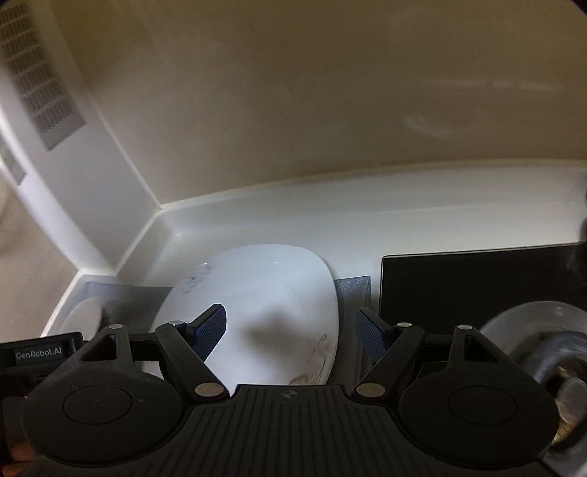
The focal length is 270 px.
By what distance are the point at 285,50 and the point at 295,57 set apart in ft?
0.04

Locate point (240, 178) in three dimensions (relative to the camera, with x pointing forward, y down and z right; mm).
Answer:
(367, -93, -66)

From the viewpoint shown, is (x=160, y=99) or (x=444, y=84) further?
(x=160, y=99)

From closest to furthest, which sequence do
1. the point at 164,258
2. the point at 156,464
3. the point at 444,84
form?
the point at 156,464, the point at 444,84, the point at 164,258

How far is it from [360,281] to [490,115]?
0.772 ft

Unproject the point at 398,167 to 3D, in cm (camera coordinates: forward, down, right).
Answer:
(29.4, -9.2, 12.8)

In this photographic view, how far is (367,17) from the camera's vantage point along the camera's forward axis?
0.601ft

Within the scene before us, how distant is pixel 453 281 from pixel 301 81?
0.827 ft

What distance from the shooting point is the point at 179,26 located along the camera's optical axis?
0.711 ft

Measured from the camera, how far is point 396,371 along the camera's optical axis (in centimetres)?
6.4

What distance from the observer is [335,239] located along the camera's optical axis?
0.32 m

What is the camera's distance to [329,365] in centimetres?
19.5

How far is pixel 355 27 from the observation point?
0.636ft

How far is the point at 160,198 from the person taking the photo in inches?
17.14

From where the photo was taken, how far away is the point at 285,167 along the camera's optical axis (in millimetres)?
338

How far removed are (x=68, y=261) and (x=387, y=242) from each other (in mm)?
537

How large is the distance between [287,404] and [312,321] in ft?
0.64

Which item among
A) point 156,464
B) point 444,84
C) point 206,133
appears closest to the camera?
point 156,464

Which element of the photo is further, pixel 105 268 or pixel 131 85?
pixel 105 268

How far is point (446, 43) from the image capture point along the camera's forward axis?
177mm

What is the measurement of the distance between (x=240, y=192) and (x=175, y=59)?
0.20 metres

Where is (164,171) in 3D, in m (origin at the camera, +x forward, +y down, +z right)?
(0.388, -0.116, -0.194)
